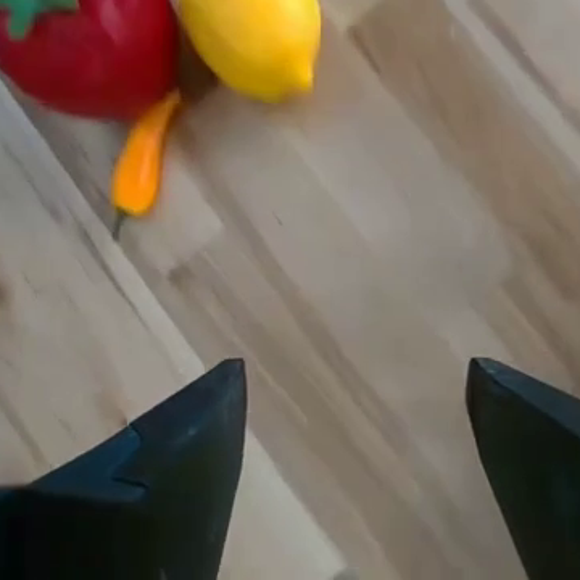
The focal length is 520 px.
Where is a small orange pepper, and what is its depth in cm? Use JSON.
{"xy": [137, 169], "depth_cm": 21.8}
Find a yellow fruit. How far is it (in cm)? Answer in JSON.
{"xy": [255, 37], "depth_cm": 17.6}
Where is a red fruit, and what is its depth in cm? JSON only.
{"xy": [84, 50], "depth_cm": 17.3}
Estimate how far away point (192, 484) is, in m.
0.07
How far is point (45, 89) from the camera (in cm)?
18.1
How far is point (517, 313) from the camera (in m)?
0.20
